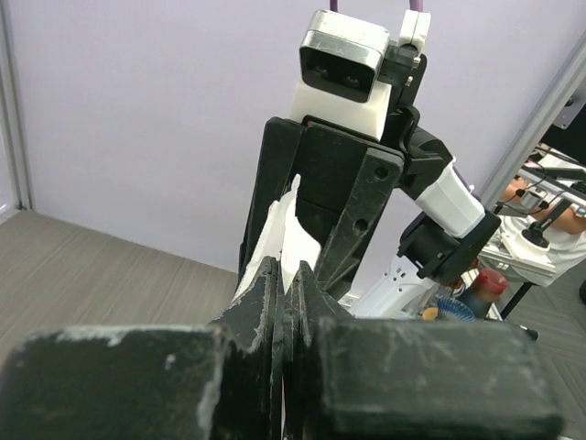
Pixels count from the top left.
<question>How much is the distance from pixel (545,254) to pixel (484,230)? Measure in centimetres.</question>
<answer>Roughly 106.3 centimetres.</answer>
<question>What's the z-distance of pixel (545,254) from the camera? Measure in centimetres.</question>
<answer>The camera is 130.1 centimetres from pixel (545,254).</answer>
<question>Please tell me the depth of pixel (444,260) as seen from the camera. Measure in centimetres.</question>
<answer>Close to 50.4 centimetres.</answer>
